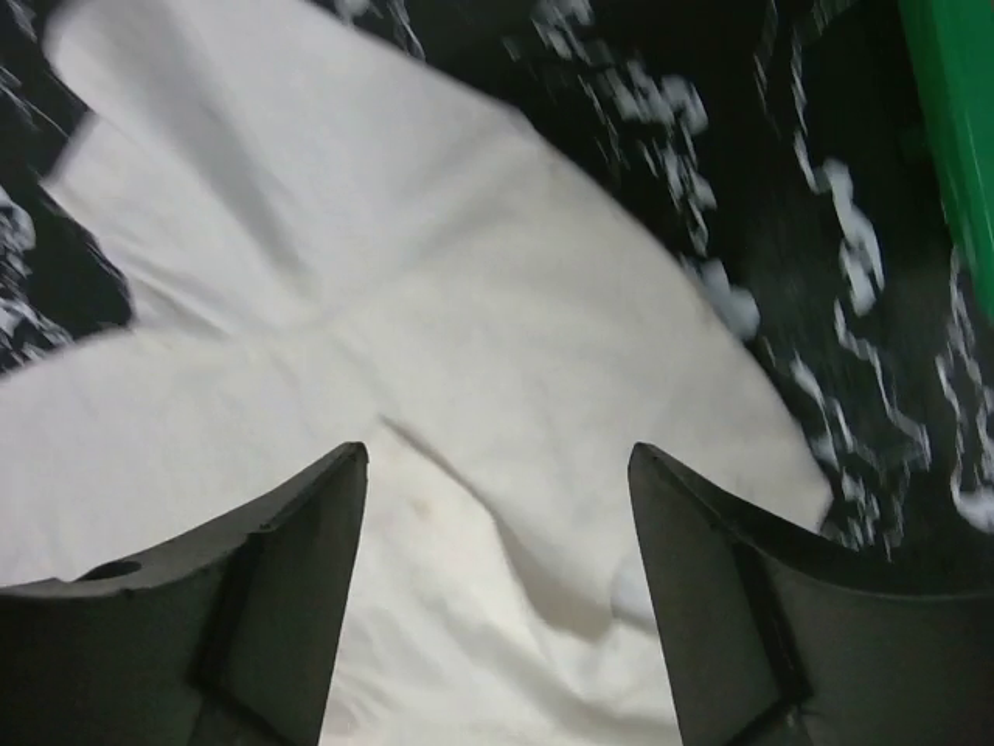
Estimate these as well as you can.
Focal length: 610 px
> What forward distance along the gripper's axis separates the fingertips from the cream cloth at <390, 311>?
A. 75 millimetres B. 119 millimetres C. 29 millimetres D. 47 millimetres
B
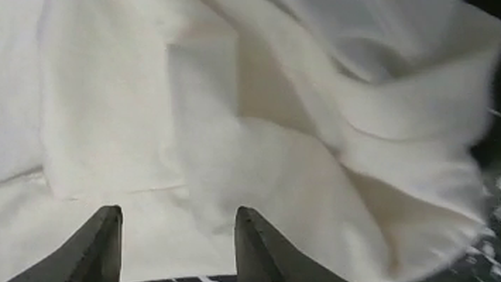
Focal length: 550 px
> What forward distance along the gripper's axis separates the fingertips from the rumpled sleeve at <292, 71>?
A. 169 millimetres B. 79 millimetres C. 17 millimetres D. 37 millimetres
B
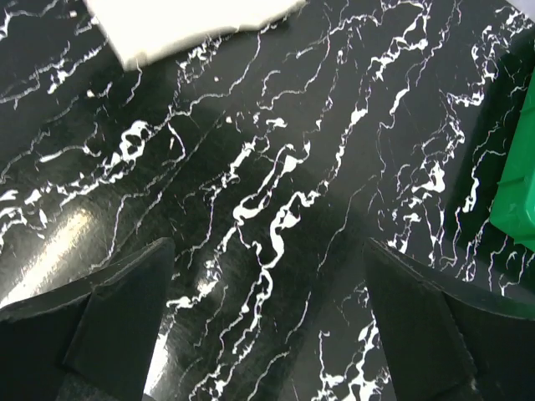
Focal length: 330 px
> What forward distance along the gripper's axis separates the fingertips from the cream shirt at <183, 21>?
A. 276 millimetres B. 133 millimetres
A
